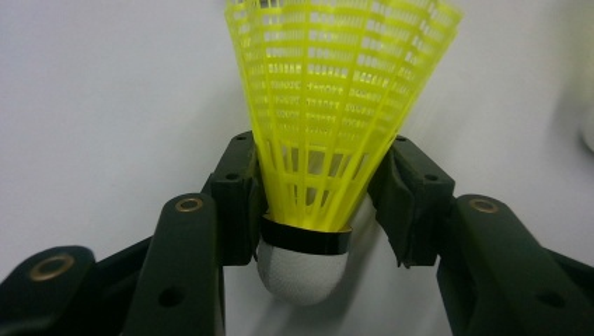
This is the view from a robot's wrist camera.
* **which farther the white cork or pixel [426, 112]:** pixel [426, 112]
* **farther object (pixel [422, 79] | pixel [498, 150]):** pixel [498, 150]
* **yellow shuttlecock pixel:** [329, 132]
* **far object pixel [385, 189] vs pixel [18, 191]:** pixel [18, 191]
